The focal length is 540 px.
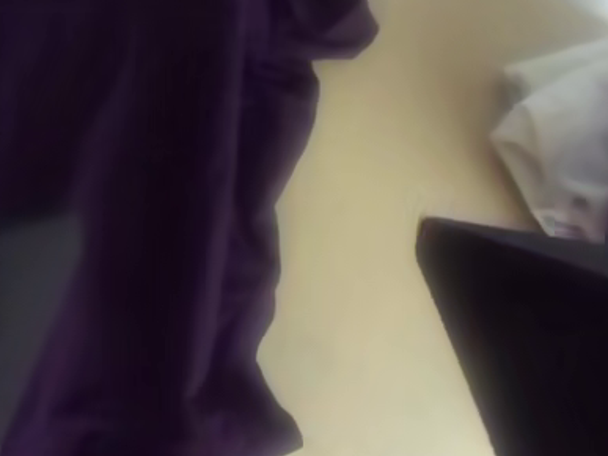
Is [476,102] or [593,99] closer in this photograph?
[593,99]

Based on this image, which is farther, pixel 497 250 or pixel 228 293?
pixel 228 293

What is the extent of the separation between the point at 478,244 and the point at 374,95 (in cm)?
30.2

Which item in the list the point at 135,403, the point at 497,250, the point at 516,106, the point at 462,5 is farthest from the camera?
the point at 462,5

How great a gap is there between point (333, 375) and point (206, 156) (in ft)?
0.513

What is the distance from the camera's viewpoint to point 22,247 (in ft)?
0.265

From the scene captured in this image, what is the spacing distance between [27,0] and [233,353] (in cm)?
31.3

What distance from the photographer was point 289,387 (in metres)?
0.319

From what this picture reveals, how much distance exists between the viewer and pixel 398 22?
1.282 feet

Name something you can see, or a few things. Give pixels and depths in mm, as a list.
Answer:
- t-shirt [19, 80]: 345 mm

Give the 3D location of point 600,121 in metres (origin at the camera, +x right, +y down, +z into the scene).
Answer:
(0.191, -0.056, 0.304)

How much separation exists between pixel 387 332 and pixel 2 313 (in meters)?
0.278

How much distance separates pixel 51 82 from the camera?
346mm

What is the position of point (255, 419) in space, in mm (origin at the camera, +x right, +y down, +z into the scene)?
(-26, 116, 309)

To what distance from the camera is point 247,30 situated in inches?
13.86

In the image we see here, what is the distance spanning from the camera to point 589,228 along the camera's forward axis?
28.1 cm

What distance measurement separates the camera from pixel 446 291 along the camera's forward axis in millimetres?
101

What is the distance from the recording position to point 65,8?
363mm
